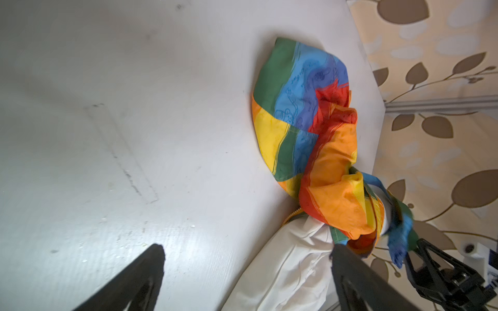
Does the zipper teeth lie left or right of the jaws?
right
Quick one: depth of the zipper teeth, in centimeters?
29.1 centimeters
